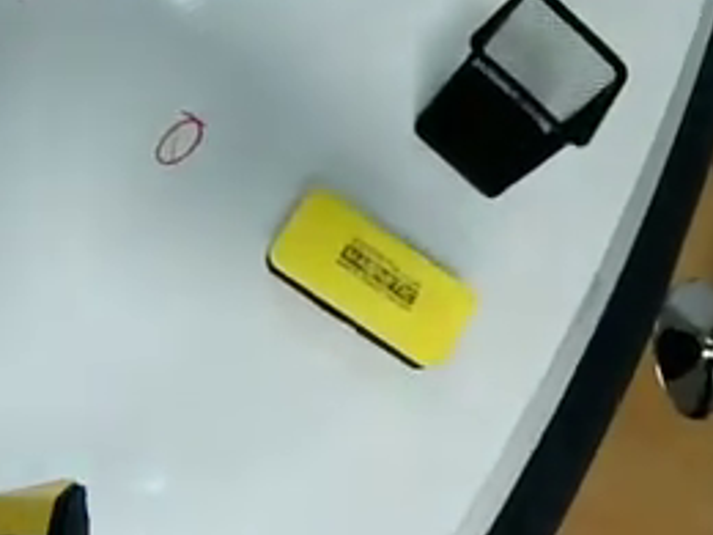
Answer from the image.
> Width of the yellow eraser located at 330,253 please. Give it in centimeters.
5.3 centimeters
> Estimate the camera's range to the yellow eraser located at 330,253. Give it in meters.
0.296 meters
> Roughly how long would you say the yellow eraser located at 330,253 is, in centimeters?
10.7 centimeters
